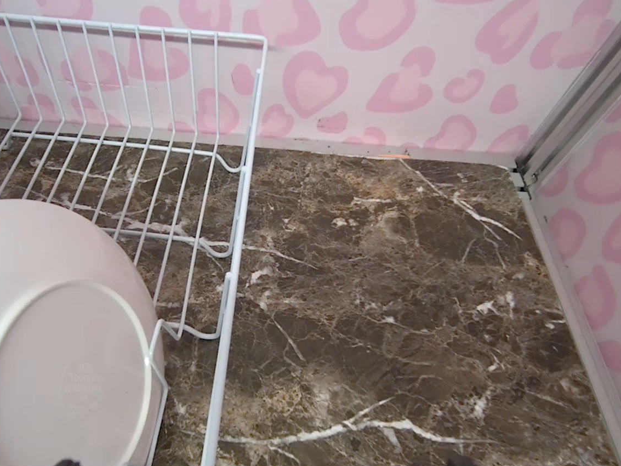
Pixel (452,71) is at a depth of 44.8 cm.
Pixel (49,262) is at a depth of 17.6 cm.
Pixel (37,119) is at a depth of 43.5 cm.
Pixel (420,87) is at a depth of 45.8 cm.
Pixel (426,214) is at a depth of 43.3 cm.
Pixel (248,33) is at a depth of 39.7 cm.
